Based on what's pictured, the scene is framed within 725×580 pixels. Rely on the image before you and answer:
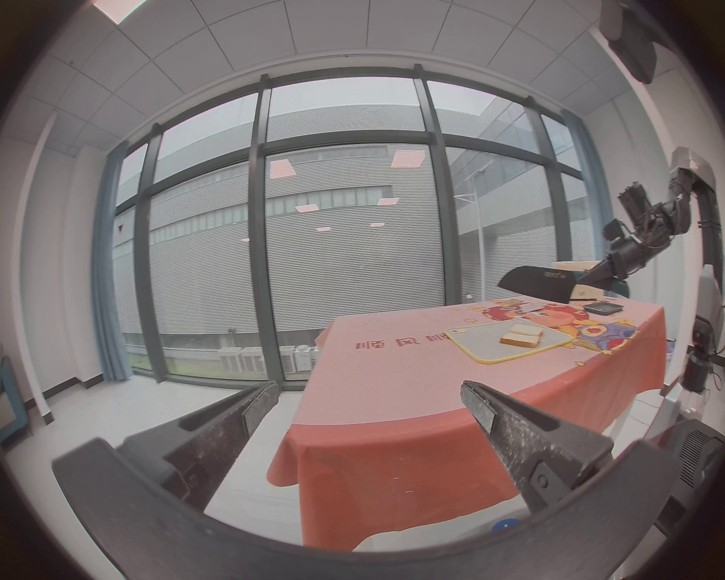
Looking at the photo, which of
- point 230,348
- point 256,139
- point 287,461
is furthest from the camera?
point 230,348

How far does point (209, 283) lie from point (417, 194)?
1.879m

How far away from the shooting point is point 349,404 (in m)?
0.232

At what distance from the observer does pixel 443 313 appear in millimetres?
660

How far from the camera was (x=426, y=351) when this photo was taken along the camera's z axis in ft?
1.241

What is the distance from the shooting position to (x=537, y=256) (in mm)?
1528

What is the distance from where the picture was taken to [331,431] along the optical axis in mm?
180

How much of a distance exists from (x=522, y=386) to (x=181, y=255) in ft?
7.401

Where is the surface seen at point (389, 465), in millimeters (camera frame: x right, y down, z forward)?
(30, 191, 168)

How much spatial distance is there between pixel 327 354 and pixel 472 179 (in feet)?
5.929

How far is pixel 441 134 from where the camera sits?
1285mm

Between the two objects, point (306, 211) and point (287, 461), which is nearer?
point (287, 461)

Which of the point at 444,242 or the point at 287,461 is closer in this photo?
the point at 287,461

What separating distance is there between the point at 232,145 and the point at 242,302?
1377mm

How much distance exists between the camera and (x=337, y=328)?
1.976 feet

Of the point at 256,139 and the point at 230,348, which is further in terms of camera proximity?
the point at 230,348

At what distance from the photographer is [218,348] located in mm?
1461

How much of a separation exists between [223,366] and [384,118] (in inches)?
101.78

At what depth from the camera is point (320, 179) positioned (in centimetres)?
141.3

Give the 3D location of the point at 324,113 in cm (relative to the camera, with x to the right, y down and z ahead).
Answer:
(-32.3, -153.0, 134.3)

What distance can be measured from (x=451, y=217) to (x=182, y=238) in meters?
2.296

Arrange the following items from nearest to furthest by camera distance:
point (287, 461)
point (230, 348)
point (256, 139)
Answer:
point (287, 461)
point (256, 139)
point (230, 348)

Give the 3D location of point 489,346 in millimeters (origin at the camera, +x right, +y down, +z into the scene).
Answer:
(260, 116, 351)
